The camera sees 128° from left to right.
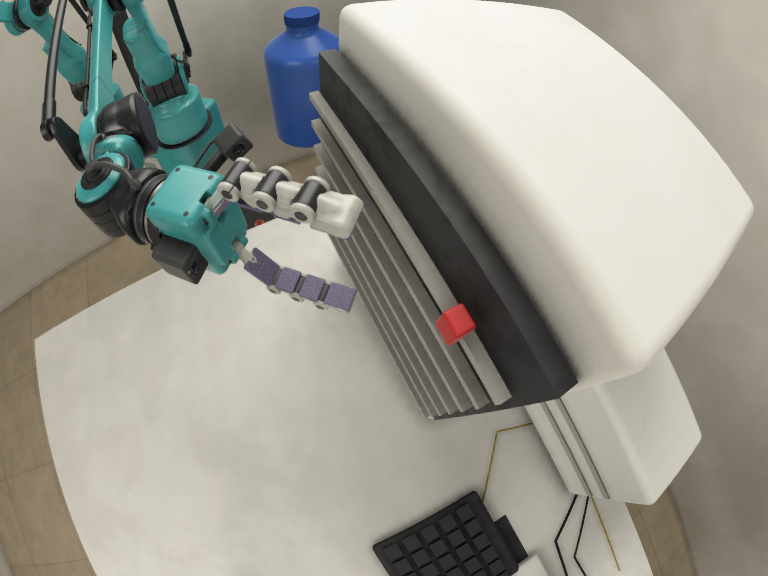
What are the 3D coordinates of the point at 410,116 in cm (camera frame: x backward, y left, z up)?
(-33.0, -2.8, 18.0)

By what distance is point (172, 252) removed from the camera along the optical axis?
221mm

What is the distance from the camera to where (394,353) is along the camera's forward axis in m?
0.637

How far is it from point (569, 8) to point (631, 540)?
208.8 cm

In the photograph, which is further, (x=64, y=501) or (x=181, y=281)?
(x=64, y=501)

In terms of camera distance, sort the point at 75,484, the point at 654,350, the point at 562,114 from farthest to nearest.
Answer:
1. the point at 75,484
2. the point at 562,114
3. the point at 654,350

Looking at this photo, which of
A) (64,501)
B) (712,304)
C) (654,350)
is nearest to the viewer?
(654,350)

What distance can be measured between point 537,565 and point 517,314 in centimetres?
88.3

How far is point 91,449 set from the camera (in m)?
0.672

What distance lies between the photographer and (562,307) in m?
0.244

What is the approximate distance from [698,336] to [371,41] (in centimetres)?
173.6

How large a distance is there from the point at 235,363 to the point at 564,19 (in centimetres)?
107.7

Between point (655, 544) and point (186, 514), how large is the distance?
252.7 cm

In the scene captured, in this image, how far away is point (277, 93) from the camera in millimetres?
939

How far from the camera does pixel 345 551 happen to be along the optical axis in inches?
26.50

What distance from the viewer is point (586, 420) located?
611mm

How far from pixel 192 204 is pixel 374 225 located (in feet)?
0.798

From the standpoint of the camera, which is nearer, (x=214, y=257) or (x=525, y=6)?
(x=214, y=257)

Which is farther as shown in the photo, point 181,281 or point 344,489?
point 181,281

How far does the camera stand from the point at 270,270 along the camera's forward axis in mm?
301

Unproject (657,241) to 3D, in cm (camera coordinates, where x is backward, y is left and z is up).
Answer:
(-22.7, -23.3, 4.0)

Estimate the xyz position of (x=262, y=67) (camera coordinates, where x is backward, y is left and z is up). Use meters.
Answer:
(-1.377, 0.596, 1.082)

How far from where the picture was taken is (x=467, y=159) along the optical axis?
0.916 feet
